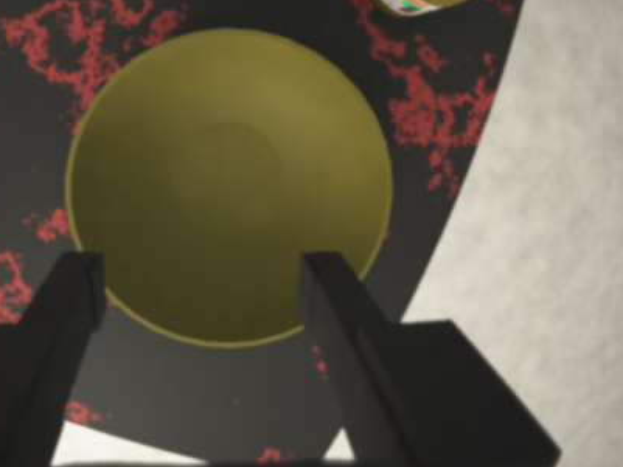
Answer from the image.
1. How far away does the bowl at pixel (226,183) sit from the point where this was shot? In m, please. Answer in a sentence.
Looking through the camera, the bowl at pixel (226,183) is about 0.317 m away.
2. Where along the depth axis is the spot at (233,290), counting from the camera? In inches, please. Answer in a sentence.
The spot at (233,290) is at a depth of 12.6 in.
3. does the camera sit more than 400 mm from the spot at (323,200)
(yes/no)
no
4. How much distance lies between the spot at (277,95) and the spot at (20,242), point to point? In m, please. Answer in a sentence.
A straight line from the spot at (277,95) to the spot at (20,242) would be 0.200 m long.
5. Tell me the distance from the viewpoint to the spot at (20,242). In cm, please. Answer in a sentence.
The spot at (20,242) sits 30.6 cm from the camera.
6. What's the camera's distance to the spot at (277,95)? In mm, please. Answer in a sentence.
Measured from the camera, the spot at (277,95) is 295 mm away.
